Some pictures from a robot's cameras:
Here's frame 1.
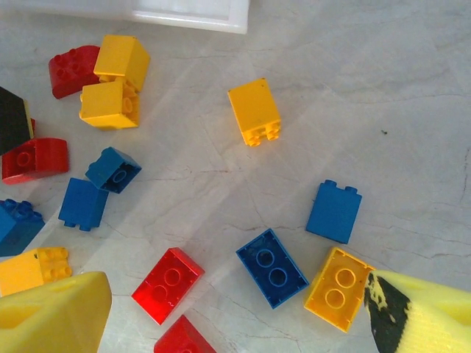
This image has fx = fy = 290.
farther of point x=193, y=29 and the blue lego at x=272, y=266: point x=193, y=29
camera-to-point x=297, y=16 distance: 27 cm
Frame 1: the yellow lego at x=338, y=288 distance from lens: 20 cm
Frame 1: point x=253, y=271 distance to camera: 21 cm
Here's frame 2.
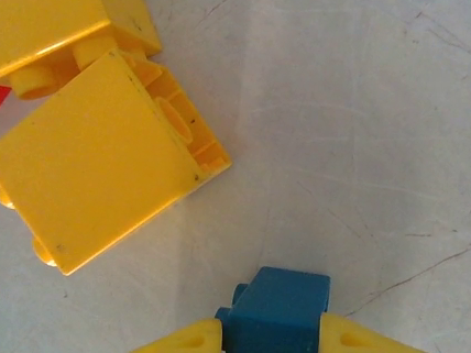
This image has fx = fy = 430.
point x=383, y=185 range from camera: 11 cm
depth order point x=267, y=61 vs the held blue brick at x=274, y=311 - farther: point x=267, y=61
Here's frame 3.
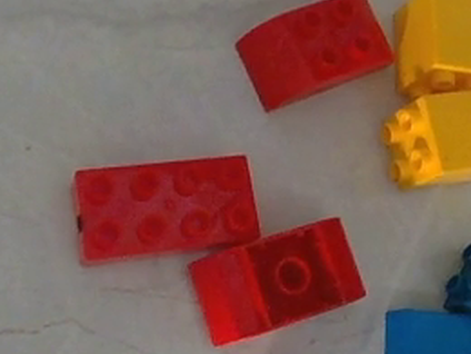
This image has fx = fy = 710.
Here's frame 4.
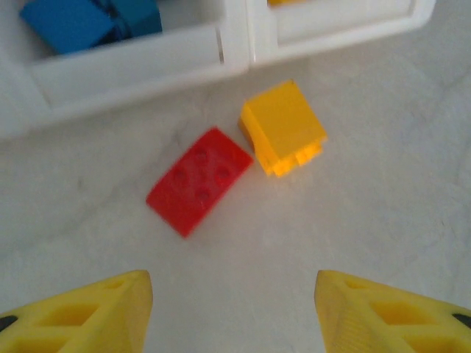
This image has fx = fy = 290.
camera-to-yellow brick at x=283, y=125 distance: 15 cm
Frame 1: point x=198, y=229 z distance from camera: 25 cm
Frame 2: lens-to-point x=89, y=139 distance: 9 cm
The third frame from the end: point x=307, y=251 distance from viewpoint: 12 cm
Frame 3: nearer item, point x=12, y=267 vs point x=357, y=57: point x=12, y=267
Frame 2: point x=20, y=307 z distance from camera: 13 cm
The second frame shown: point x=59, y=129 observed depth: 9 cm
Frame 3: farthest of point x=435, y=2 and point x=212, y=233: point x=435, y=2
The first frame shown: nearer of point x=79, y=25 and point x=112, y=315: point x=112, y=315
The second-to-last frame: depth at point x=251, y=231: 26 cm
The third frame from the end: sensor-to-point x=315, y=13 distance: 11 cm
